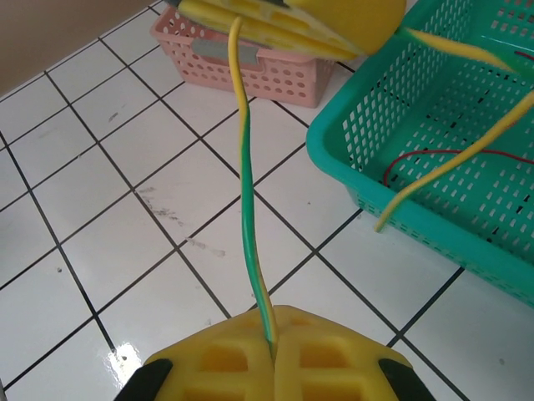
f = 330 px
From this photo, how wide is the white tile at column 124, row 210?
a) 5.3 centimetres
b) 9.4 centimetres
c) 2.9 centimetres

b) 9.4 centimetres

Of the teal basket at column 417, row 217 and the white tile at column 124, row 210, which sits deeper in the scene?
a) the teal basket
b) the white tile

b) the white tile

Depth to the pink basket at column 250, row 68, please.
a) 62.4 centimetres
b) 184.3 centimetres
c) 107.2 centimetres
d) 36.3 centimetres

d) 36.3 centimetres

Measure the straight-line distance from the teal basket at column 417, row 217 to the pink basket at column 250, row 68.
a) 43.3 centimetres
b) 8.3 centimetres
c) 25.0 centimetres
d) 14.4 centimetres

c) 25.0 centimetres

